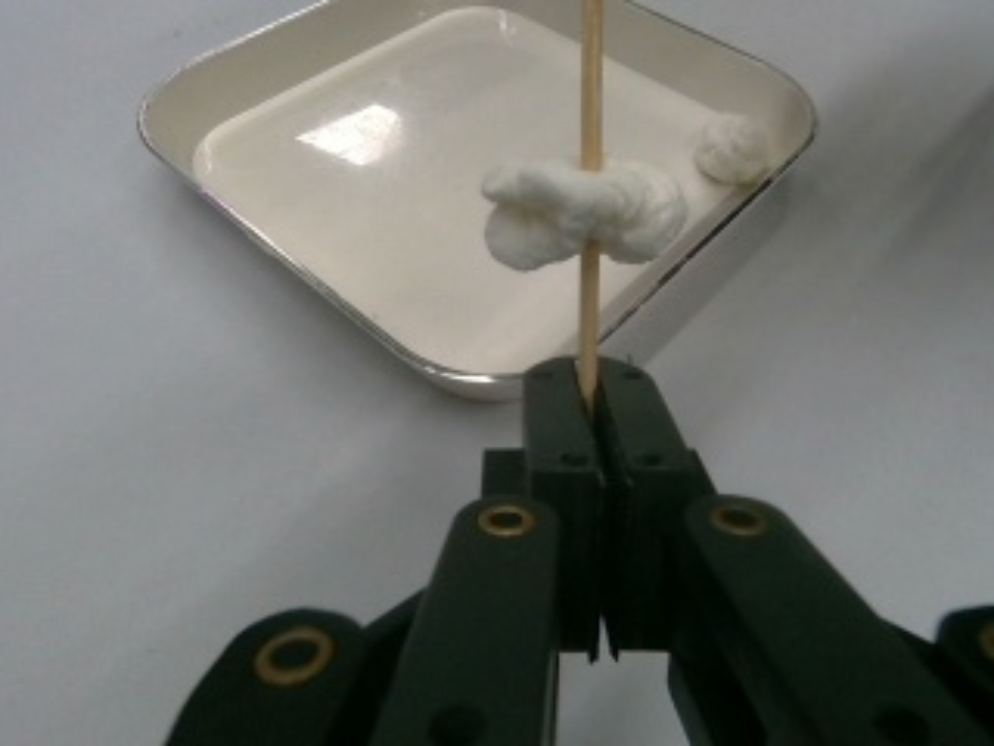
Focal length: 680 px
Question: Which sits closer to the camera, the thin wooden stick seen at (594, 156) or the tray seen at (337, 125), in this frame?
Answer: the thin wooden stick

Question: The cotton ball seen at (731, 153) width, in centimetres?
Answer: roughly 2.0 cm

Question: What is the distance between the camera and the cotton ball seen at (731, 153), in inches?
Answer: roughly 7.6 in

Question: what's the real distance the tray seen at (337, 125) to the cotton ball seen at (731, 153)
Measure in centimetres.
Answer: roughly 11.9 cm

